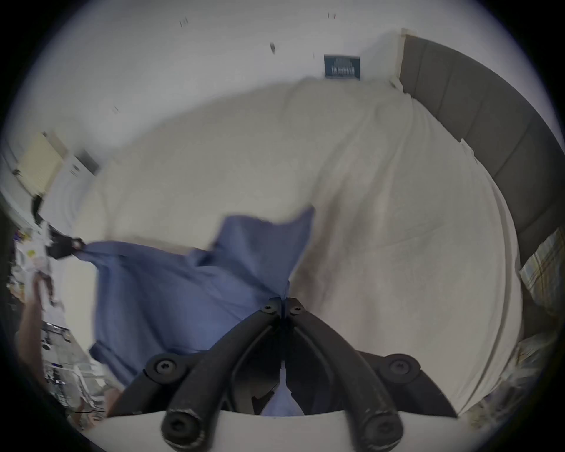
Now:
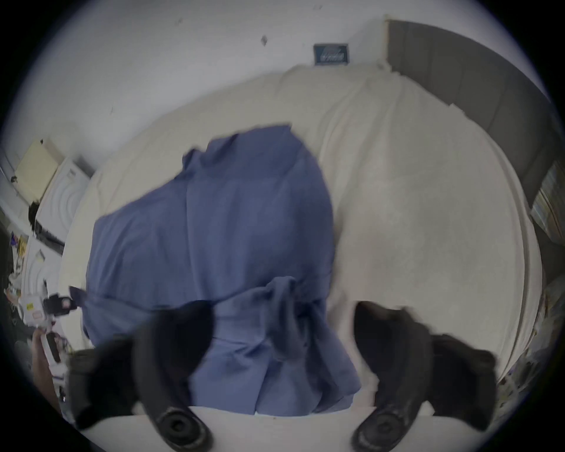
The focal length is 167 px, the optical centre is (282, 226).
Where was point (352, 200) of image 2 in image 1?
[339, 267]
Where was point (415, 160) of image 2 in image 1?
[409, 223]
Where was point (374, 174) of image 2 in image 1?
[365, 240]
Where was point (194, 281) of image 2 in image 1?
[204, 319]
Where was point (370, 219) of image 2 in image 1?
[352, 286]
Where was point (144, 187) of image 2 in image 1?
[150, 213]
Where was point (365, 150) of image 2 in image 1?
[361, 210]
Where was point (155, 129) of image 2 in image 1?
[159, 136]
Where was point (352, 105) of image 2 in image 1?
[358, 146]
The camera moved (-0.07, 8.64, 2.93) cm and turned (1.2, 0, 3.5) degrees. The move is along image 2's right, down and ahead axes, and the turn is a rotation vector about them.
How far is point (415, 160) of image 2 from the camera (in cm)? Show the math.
Match in image 1: (409, 223)
Lens distortion: too large to triangulate
Estimated depth ≈ 18.8 cm
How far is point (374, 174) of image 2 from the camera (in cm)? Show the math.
Match in image 1: (365, 240)
Lens distortion: too large to triangulate
Estimated depth ≈ 19.2 cm
